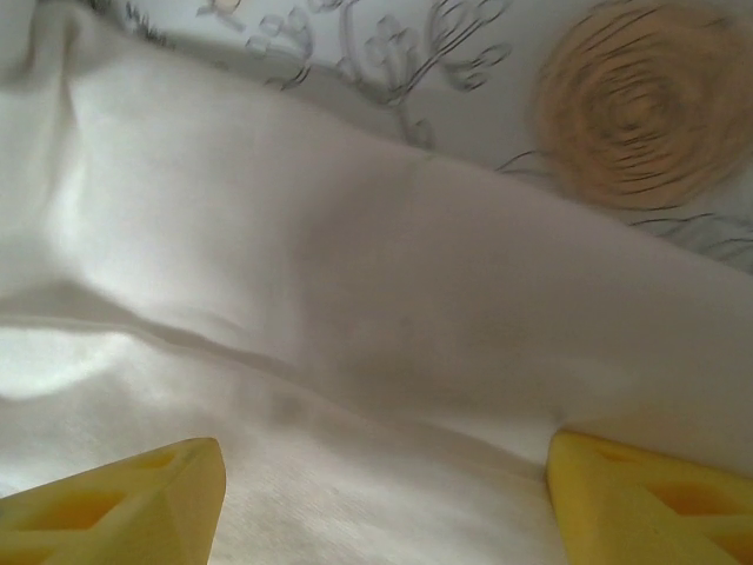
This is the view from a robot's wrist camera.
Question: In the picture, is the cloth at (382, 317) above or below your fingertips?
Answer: above

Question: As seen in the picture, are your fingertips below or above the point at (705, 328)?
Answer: below

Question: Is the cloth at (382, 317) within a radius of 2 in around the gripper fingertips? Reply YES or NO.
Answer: YES

